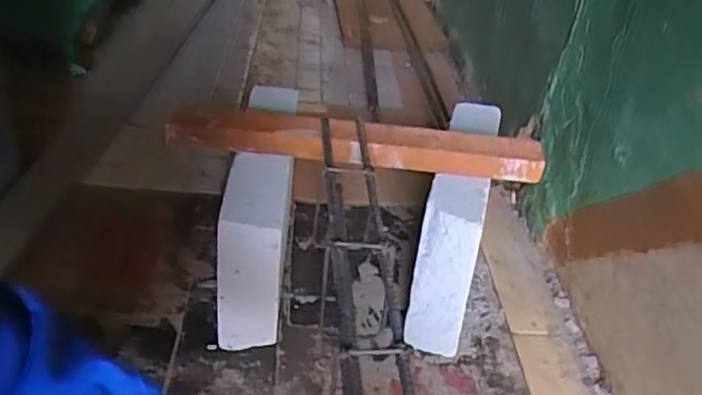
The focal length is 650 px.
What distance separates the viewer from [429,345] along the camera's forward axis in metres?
0.90

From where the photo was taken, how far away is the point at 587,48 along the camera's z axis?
3.243ft

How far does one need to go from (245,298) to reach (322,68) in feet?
3.40

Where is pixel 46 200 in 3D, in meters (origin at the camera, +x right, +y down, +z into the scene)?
(-0.584, 0.006, 1.253)

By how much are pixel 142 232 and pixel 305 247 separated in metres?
0.33

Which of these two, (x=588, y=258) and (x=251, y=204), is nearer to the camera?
(x=251, y=204)

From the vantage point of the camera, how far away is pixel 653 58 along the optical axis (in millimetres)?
841

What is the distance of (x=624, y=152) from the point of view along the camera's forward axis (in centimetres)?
88.7

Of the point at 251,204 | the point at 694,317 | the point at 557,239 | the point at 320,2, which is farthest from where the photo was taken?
the point at 320,2

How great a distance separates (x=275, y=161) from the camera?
0.89 m

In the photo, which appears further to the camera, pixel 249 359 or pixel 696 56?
pixel 249 359

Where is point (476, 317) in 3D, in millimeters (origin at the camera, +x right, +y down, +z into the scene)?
(186, 179, 971)

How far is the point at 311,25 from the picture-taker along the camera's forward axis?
2.14 meters

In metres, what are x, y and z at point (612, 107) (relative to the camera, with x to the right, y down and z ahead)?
(0.373, -0.128, 0.931)

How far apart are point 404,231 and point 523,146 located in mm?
288

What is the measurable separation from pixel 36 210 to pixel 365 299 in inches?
26.93

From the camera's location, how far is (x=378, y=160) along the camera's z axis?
92.2cm

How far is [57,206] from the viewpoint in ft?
4.11

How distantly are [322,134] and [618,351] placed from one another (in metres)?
0.48

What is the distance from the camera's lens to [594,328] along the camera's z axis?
91.5cm

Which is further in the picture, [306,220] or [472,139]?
[306,220]

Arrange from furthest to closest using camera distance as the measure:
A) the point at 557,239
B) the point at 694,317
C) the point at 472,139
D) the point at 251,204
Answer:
the point at 557,239 → the point at 472,139 → the point at 251,204 → the point at 694,317

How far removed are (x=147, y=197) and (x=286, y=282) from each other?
0.34 meters
